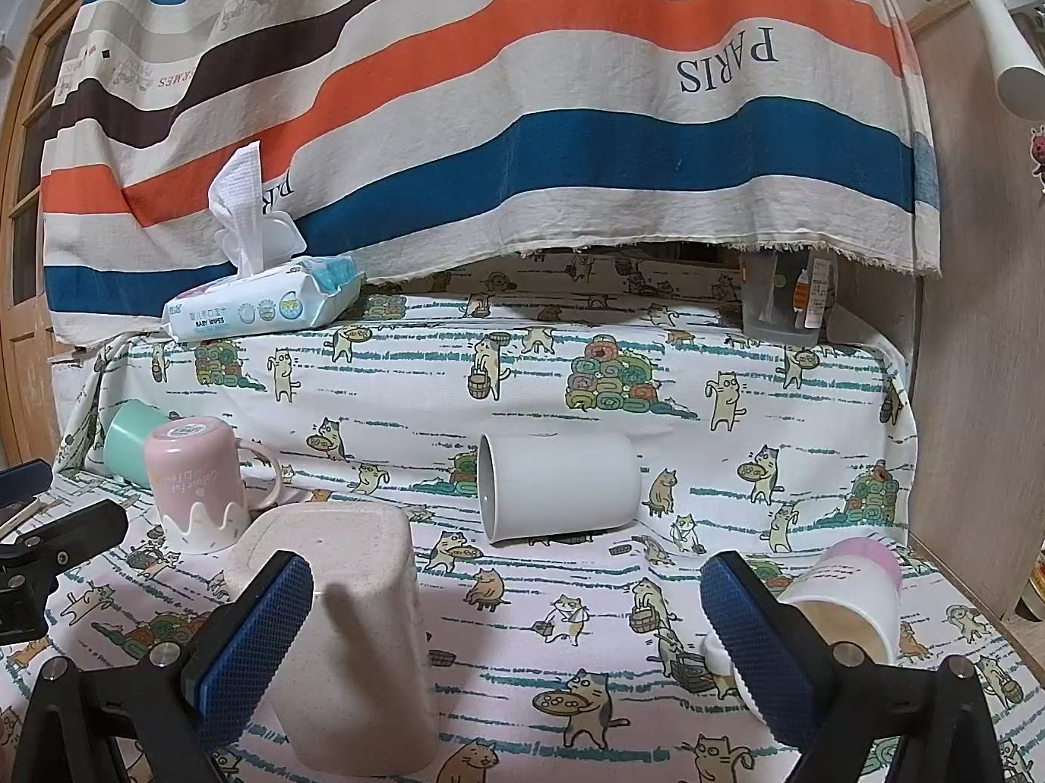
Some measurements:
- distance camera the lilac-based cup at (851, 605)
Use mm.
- 139 mm or so.
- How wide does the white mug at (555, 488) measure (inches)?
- Just about 2.9 in.
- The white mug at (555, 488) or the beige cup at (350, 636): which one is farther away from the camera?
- The farther one is the white mug.
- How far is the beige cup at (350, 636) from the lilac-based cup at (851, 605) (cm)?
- Approximately 18.7 cm.
